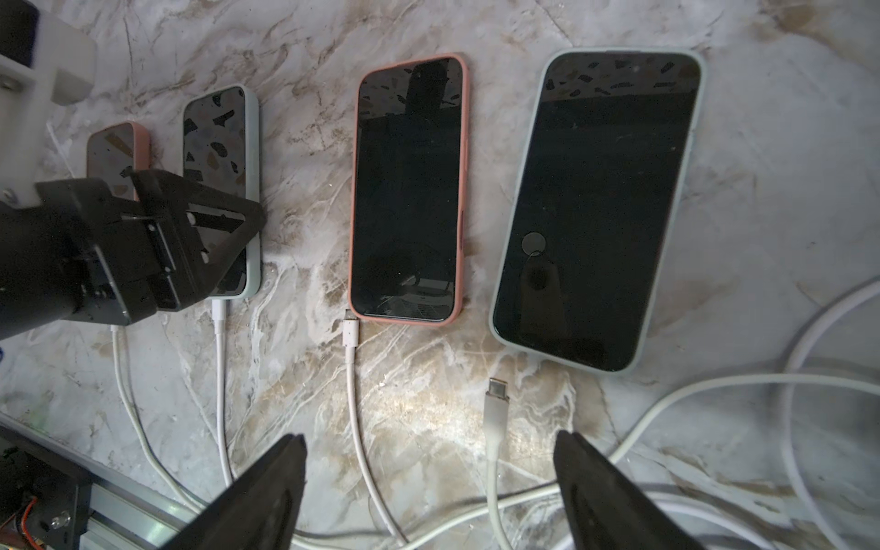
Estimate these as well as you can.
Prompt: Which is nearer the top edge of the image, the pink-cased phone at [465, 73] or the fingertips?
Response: the pink-cased phone at [465, 73]

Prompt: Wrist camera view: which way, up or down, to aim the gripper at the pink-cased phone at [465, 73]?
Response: up

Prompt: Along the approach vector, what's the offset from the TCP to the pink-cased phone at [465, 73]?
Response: 0.14 m

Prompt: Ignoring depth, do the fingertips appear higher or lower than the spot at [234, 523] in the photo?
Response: higher

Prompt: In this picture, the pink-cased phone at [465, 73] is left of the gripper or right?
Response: right

